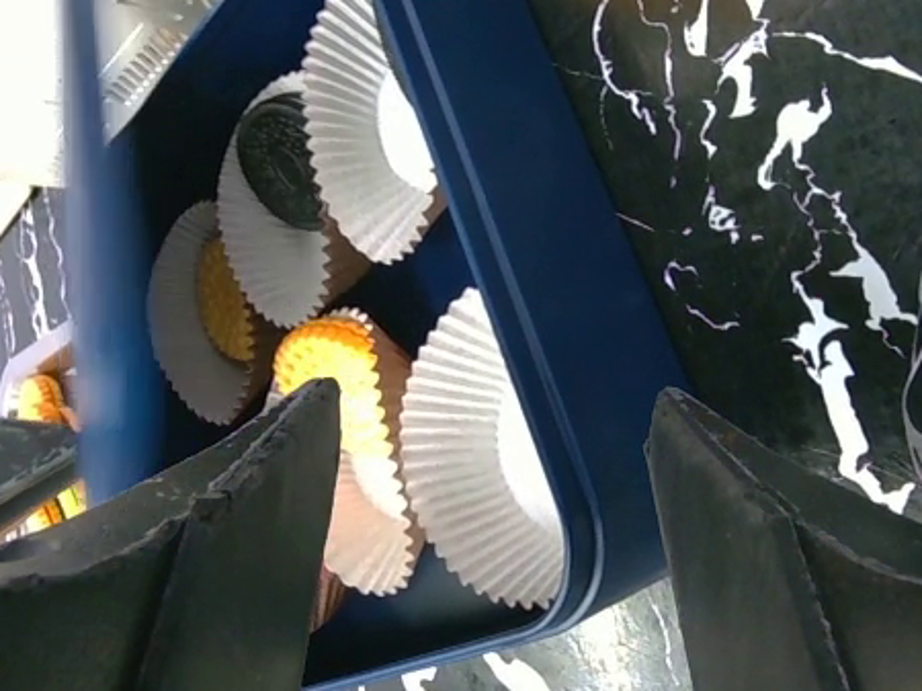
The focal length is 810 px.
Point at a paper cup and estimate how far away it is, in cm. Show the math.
Pixel: (472, 466)
Edge pixels: (428, 340), (517, 606)
Size in pixels = sqrt((517 - 428)**2 + (606 - 340)**2) = 280 px
Real size ~ 7.2 cm
Depth = focal length * real size / size in pixels = 810 * 7.2 / 280 = 20.8 cm
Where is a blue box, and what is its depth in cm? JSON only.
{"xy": [531, 230], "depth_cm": 17.6}
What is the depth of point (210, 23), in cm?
23.2
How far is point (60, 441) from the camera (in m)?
0.295
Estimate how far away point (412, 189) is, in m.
0.235
